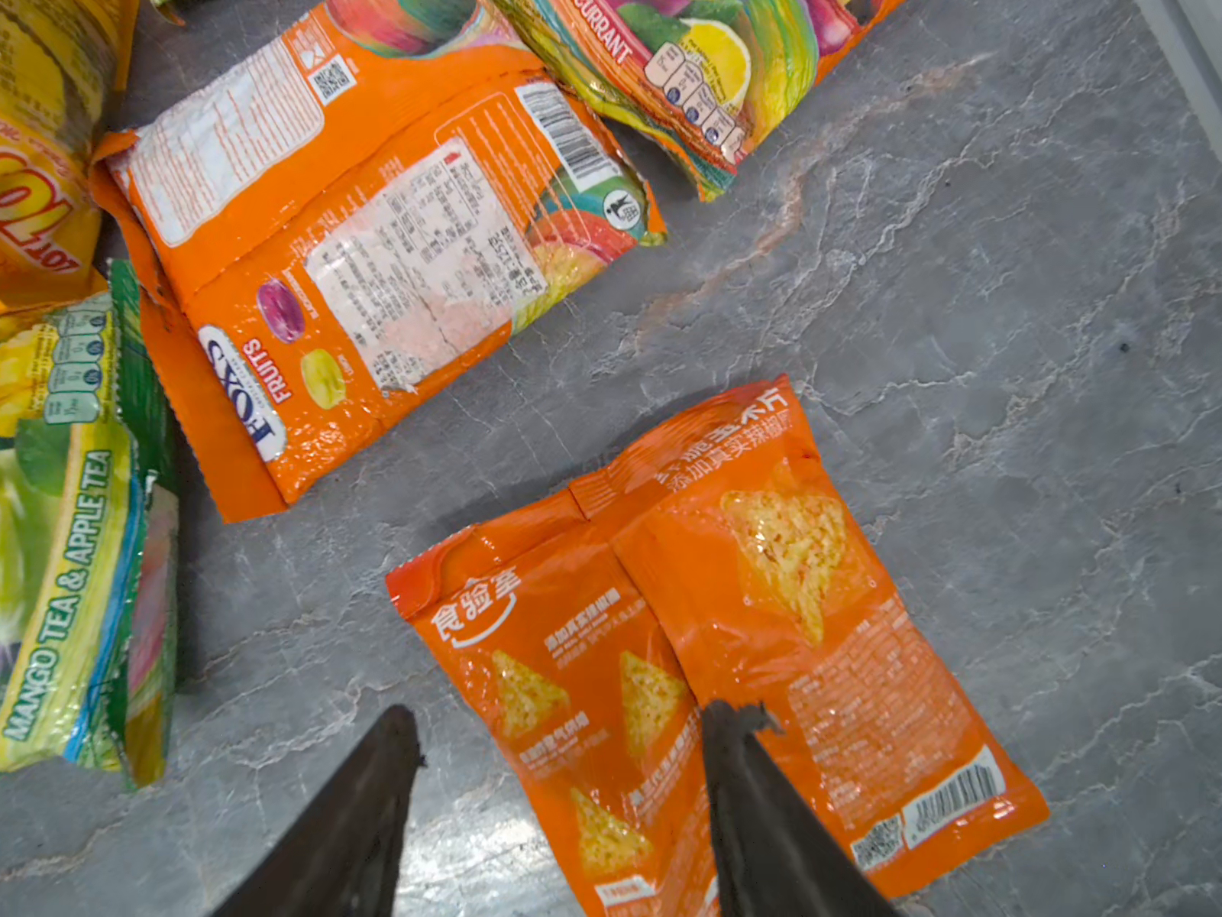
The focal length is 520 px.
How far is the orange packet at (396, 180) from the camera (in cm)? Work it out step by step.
Real size ≈ 14.1 cm
Opposite edges: (152, 354), (546, 74)
Size in pixels = √((546 - 152)² + (354 - 74)²) = 483 px
Distance = focal length · real size / size in pixels = 520 · 14.1 / 483 = 15.2 cm
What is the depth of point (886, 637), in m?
0.138
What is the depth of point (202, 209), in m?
0.156
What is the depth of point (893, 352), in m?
0.178
